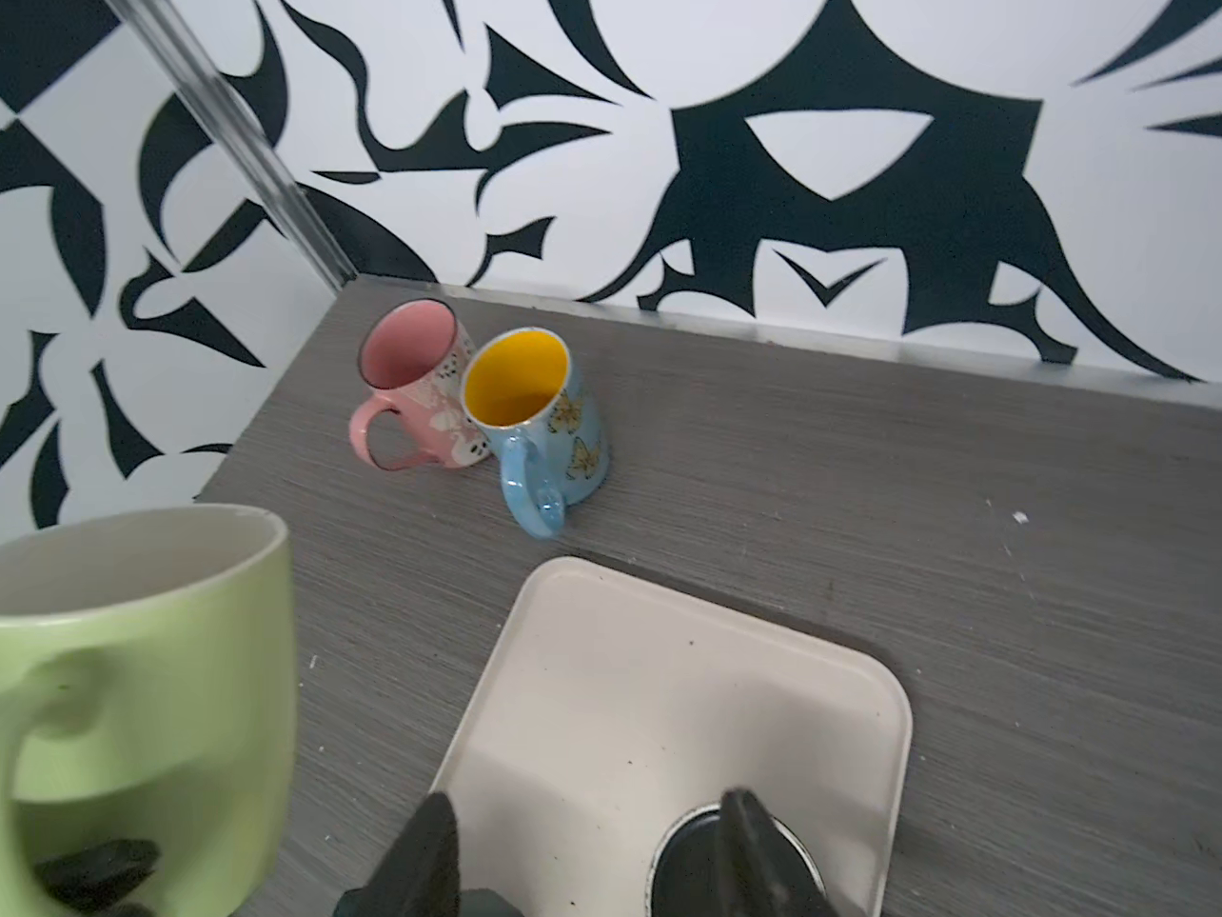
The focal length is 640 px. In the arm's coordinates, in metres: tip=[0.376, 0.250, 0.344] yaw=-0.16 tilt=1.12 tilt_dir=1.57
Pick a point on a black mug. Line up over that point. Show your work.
Black mug: at (690, 907)
Going straight down, the gripper lands at: (767, 911)
Gap right in the image ≈ -0.026 m
Gap up in the image ≈ -0.001 m
Image right, in the arm's axes = (cos(yaw), sin(yaw)) = (cos(-0.16), sin(-0.16)) = (0.987, -0.159)
Image up, in the arm's axes = (-sin(yaw), cos(yaw)) = (0.159, 0.987)
Move = gap right · image right + gap up · image up = -0.026 · (0.987, -0.159) + (-0.001) · (0.159, 0.987) = (-0.026, 0.003) m
Goal = tip + move = (0.376, 0.250) + (-0.026, 0.003) = (0.350, 0.253) m
Length of the move = √((-0.026)² + 0.003²) = 0.026 m
Lined up before moving (within 0.02 m)? 0.026 ≥ 0.02, so no
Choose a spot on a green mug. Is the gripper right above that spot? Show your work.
Green mug: at (109, 667)
Going straight down, the gripper lands at: (767, 911)
Gap right in the image ≈ -0.119 m
Gap up in the image ≈ 0.037 m
Image right, in the arm's axes = (cos(yaw), sin(yaw)) = (cos(-0.16), sin(-0.16)) = (0.987, -0.159)
Image up, in the arm's axes = (-sin(yaw), cos(yaw)) = (0.159, 0.987)
Move = gap right · image right + gap up · image up = -0.119 · (0.987, -0.159) + 0.037 · (0.159, 0.987) = (-0.112, 0.055) m
Goal = tip + move = (0.376, 0.250) + (-0.112, 0.055) = (0.264, 0.305) m
Length of the move = √((-0.112)² + 0.055²) = 0.125 m
Lined up (within 0.02 m)? 0.125 ≥ 0.02, so no
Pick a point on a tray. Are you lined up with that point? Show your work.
Tray: at (704, 686)
Going straight down, the gripper lands at: (767, 911)
Gap right in the image ≈ -0.021 m
Gap up in the image ≈ 0.116 m
Image right, in the arm's axes = (cos(yaw), sin(yaw)) = (cos(-0.16), sin(-0.16)) = (0.987, -0.159)
Image up, in the arm's axes = (-sin(yaw), cos(yaw)) = (0.159, 0.987)
Move = gap right · image right + gap up · image up = -0.021 · (0.987, -0.159) + 0.116 · (0.159, 0.987) = (-0.002, 0.118) m
Goal = tip + move = (0.376, 0.250) + (-0.002, 0.118) = (0.374, 0.368) m
Length of the move = √((-0.002)² + 0.118²) = 0.118 m
Lined up (within 0.02 m)? 0.118 ≥ 0.02, so no
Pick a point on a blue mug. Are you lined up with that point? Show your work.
Blue mug: at (548, 430)
Going straight down, the gripper lands at: (767, 911)
Gap right in the image ≈ -0.097 m
Gap up in the image ≈ 0.259 m
Image right, in the arm's axes = (cos(yaw), sin(yaw)) = (cos(-0.16), sin(-0.16)) = (0.987, -0.159)
Image up, in the arm's axes = (-sin(yaw), cos(yaw)) = (0.159, 0.987)
Move = gap right · image right + gap up · image up = -0.097 · (0.987, -0.159) + 0.259 · (0.159, 0.987) = (-0.055, 0.271) m
Goal = tip + move = (0.376, 0.250) + (-0.055, 0.271) = (0.321, 0.521) m
Length of the move = √((-0.055)² + 0.271²) = 0.277 m
Lined up (within 0.02 m)? 0.277 ≥ 0.02, so no
